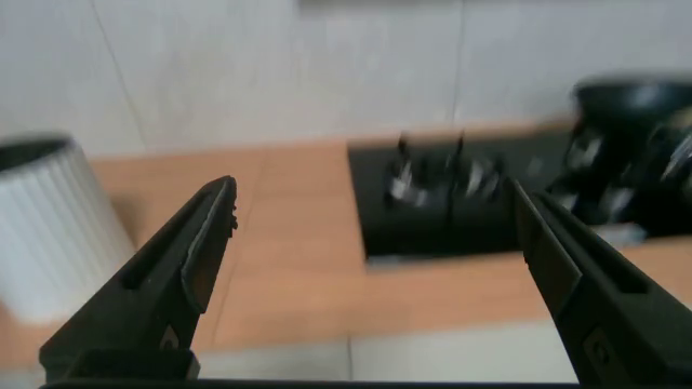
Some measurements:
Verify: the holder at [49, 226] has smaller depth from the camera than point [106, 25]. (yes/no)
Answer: Yes.
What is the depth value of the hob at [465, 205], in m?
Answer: 0.586 metres, roughly.
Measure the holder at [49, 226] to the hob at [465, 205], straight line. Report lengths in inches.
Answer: 22.5 inches
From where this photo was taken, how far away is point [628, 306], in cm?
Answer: Point [628, 306] sits about 7.0 centimetres away.
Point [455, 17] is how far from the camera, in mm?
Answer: About 811 millimetres from the camera.
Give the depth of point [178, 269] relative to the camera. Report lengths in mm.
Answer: The camera is 82 millimetres from point [178, 269].
